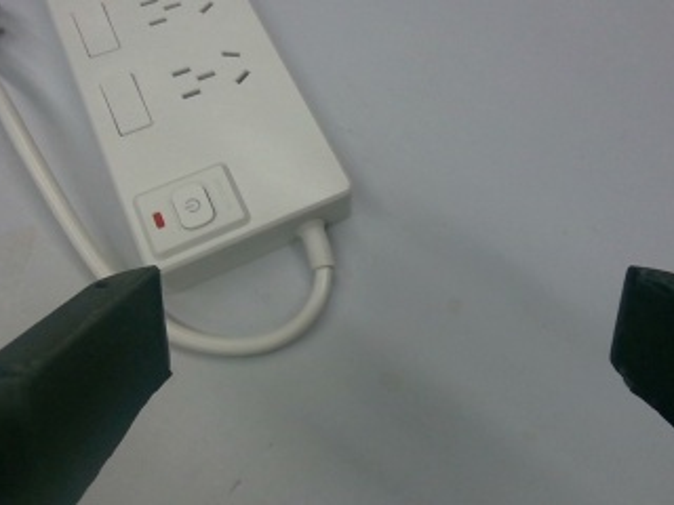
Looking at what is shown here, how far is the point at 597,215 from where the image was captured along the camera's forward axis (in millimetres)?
212

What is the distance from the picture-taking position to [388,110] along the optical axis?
0.23m

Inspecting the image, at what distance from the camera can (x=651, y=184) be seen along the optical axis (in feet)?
0.72

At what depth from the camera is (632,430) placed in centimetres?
18.0

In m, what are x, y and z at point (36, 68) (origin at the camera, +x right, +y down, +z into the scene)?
(-0.147, -0.091, 0.225)

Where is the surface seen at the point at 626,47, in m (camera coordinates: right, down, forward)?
(0.161, -0.114, 0.249)

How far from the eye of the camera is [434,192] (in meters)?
0.21

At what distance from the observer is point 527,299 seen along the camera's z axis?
196 mm

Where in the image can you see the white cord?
[245, 344]

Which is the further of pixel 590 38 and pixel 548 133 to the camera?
pixel 590 38

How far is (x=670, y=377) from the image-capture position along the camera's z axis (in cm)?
7.6

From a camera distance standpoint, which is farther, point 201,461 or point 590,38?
point 590,38

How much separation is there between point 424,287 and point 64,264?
0.15 metres

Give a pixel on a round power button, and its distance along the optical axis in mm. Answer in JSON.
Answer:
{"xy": [192, 209], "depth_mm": 174}

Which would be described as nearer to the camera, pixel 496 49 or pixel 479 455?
pixel 479 455

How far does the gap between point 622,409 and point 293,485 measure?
5.27 inches

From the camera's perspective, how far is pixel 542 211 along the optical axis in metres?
0.21

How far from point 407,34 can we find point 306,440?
20.8cm

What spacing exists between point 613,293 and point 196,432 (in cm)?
18.4
